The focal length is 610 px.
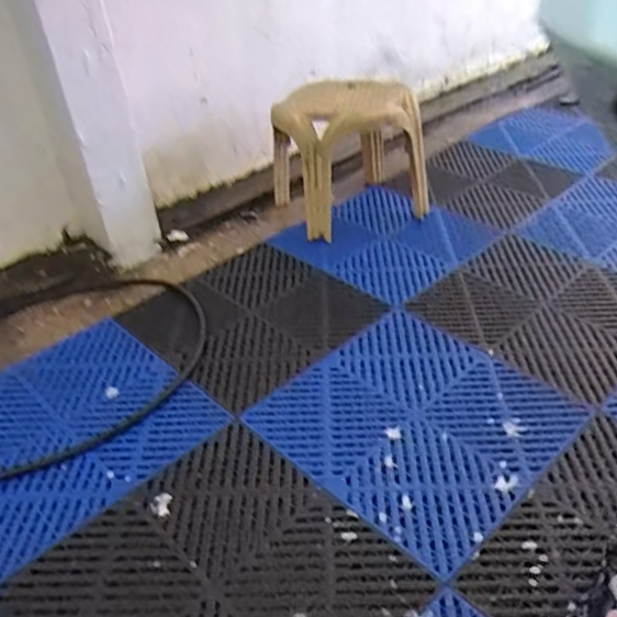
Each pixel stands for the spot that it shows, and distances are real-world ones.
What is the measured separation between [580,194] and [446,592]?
109.3cm

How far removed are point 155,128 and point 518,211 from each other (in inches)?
34.31

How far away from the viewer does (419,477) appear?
0.855 metres

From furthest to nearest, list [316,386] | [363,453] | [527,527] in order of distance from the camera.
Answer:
[316,386] > [363,453] > [527,527]

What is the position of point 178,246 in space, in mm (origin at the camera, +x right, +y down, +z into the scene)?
(-302, -144, 1426)

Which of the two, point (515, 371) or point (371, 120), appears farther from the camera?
point (371, 120)

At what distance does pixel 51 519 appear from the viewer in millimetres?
812

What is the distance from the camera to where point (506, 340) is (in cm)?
107.8

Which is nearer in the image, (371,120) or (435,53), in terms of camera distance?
(371,120)

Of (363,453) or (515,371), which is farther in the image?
(515,371)

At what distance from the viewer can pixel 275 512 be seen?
2.688 feet

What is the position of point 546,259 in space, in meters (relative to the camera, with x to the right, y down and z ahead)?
(0.496, -0.102, 1.281)

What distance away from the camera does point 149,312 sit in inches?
46.72

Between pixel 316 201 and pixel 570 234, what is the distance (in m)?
0.561

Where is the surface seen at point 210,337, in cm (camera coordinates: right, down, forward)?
(-17.6, 5.2, 110.2)

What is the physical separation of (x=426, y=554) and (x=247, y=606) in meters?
0.225

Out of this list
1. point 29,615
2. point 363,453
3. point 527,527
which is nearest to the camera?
point 29,615

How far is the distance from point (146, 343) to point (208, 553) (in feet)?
1.438

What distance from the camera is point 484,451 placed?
34.89 inches

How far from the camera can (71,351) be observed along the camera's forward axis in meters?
1.089

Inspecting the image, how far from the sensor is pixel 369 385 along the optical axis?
101.2cm

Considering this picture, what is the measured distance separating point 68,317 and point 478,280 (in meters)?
0.807

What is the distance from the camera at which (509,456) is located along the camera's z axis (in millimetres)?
877
